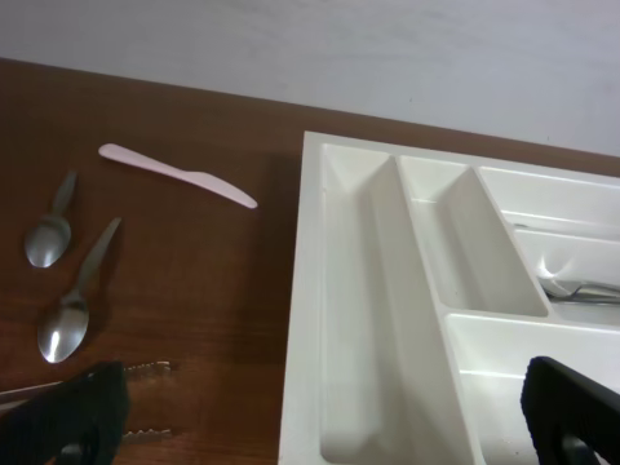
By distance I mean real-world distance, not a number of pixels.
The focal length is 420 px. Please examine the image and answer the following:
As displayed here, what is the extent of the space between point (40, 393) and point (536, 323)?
29.8 centimetres

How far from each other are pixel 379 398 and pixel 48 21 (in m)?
0.597

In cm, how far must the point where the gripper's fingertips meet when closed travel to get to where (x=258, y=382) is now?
18.0

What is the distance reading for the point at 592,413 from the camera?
0.070m

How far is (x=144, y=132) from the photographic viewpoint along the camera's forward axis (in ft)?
1.553

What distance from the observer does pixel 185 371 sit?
10.28 inches

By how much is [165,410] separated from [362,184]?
0.912ft

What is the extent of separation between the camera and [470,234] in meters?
0.391

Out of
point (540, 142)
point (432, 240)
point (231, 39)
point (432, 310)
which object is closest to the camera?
point (432, 310)

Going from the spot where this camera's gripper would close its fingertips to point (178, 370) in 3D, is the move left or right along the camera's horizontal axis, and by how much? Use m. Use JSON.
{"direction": "left", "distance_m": 0.084}

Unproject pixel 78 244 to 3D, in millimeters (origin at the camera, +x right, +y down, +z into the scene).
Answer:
(-179, 10, 331)

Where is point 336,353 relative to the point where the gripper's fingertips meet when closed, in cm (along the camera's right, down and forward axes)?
(1.5, 4.9, 19.3)

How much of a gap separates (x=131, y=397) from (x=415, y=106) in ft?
1.680

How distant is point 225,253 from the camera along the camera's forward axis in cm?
34.5

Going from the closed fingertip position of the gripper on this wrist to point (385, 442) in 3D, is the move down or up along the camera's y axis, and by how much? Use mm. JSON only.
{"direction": "down", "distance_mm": 89}

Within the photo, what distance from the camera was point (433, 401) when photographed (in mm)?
232

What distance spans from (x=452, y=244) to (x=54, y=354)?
33.0 cm

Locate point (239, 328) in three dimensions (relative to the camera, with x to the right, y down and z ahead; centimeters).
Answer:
(-4.8, 6.6, 29.1)

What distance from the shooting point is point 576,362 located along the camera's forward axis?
27.6 cm

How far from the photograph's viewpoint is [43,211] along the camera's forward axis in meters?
0.355

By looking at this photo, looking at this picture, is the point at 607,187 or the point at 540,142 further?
the point at 540,142

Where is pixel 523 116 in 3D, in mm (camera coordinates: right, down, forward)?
(312, -169, 596)

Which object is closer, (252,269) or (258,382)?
(258,382)

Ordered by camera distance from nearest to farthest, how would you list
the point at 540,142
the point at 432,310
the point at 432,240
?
the point at 432,310, the point at 432,240, the point at 540,142

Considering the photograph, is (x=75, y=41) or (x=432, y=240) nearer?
(x=432, y=240)

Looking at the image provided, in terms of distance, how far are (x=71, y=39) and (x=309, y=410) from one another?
1.894 feet

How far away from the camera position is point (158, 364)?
0.860ft
